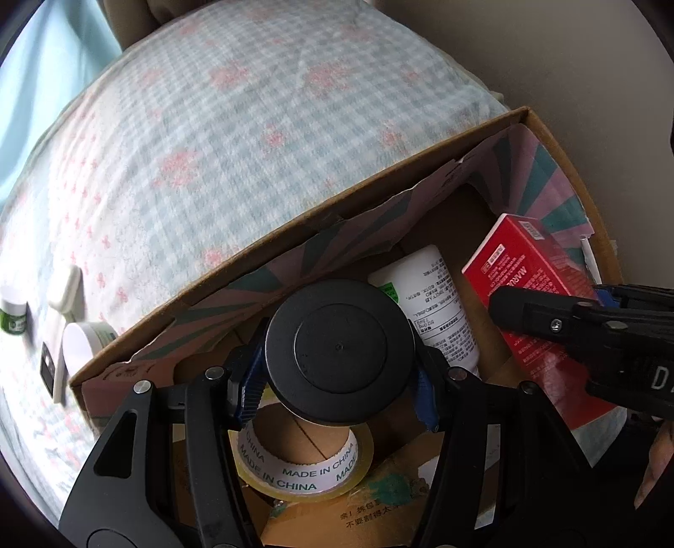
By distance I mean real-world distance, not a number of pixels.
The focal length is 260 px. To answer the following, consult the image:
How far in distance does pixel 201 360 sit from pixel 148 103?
302mm

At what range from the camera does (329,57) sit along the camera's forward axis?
225mm

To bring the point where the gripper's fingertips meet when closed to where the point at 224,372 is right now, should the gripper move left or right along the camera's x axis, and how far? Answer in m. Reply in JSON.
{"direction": "left", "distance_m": 0.037}

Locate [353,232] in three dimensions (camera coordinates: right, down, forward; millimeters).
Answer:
(7, -11, 118)

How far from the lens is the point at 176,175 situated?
197 millimetres

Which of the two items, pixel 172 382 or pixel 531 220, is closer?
pixel 531 220

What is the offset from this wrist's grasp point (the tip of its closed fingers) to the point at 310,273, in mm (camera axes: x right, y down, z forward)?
(-15, -26, 18)

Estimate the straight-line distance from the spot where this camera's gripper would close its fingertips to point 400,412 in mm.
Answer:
99

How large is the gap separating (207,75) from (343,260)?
273 mm

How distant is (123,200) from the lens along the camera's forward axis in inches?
7.57

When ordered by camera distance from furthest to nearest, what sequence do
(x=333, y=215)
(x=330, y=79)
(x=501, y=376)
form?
1. (x=330, y=79)
2. (x=501, y=376)
3. (x=333, y=215)

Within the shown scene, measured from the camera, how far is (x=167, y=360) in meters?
0.134

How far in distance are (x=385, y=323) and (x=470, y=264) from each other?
0.066 m

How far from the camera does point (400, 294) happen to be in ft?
0.460

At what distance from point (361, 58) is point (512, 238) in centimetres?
25.4

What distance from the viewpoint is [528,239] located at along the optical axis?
0.090 meters

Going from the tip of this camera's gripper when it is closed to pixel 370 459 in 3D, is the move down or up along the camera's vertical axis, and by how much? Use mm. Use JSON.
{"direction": "down", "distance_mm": 93}

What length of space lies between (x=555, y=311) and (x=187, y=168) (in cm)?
27.1

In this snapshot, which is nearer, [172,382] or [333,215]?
[333,215]

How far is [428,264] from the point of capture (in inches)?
5.56

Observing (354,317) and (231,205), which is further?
(231,205)

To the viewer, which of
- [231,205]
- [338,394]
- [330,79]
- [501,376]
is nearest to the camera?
[338,394]

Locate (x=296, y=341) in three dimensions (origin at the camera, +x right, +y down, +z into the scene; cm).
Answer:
(-1.3, 2.6, 7.8)

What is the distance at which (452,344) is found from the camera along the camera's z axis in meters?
0.133

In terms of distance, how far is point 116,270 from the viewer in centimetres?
18.2

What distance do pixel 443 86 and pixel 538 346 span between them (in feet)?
0.871

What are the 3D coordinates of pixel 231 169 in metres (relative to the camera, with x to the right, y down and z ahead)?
(-0.089, -0.074, 0.198)
